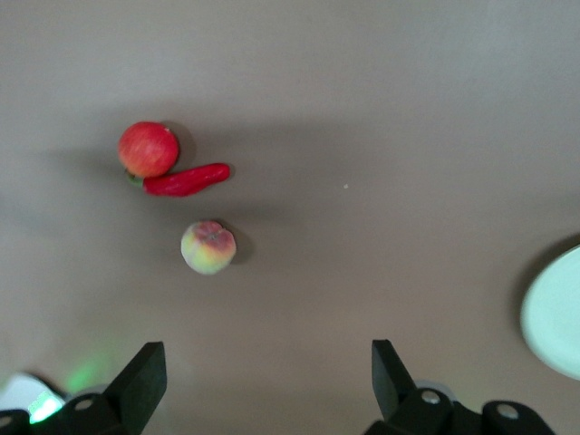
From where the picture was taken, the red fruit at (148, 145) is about 48.2 centimetres away.
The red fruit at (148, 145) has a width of 8.3 centimetres.
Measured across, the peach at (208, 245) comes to 7.9 centimetres.
